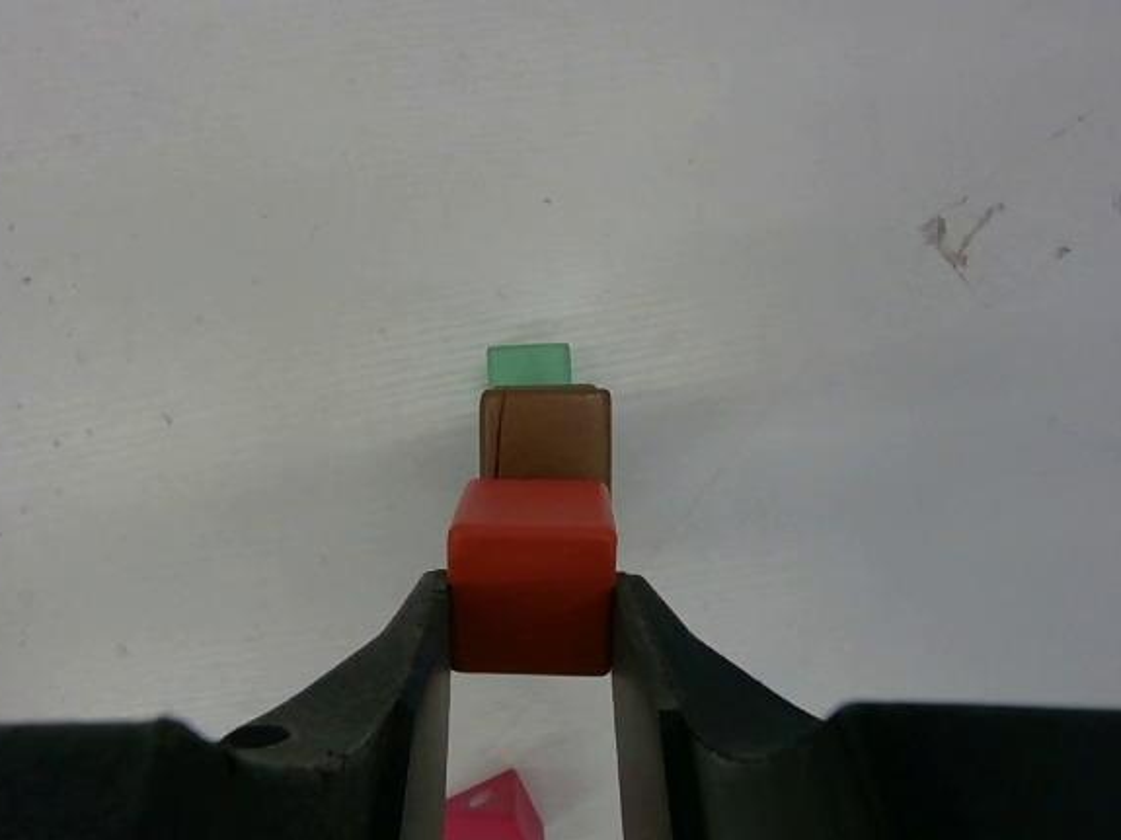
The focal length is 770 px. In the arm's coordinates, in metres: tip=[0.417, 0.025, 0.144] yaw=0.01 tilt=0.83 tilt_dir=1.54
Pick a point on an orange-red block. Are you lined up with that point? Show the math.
Orange-red block: pixel (535, 544)
Going straight down, the gripper lands at: (540, 572)
Error right in the picture ≈ -0.001 m
Error up in the picture ≈ 0.008 m
Picture right, in the arm's axes = (cos(yaw), sin(yaw)) = (cos(0.01), sin(0.01)) = (1.000, 0.010)
Picture up, in the arm's axes = (-sin(yaw), cos(yaw)) = (-0.010, 1.000)
Move = error right × picture right + error up × picture up = -0.001 × (1.000, 0.010) + 0.008 × (-0.010, 1.000) = (-0.001, 0.008) m
Goal = tip + move = (0.417, 0.025) + (-0.001, 0.008) = (0.416, 0.033) m
Length of the move = √((-0.001)² + 0.008²) = 0.008 m
Lined up (within 0.02 m)? 0.008 < 0.02, so yes
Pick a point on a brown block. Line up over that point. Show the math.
Brown block: pixel (542, 433)
Going straight down, the gripper lands at: (540, 572)
Error right in the picture ≈ 0.001 m
Error up in the picture ≈ 0.027 m
Picture right, in the arm's axes = (cos(yaw), sin(yaw)) = (cos(0.01), sin(0.01)) = (1.000, 0.010)
Picture up, in the arm's axes = (-sin(yaw), cos(yaw)) = (-0.010, 1.000)
Move = error right × picture right + error up × picture up = 0.001 × (1.000, 0.010) + 0.027 × (-0.010, 1.000) = (0.001, 0.027) m
Goal = tip + move = (0.417, 0.025) + (0.001, 0.027) = (0.418, 0.052) m
Length of the move = √(0.001² + 0.027²) = 0.027 m
Lined up before moving (within 0.02 m)? 0.027 ≥ 0.02, so no
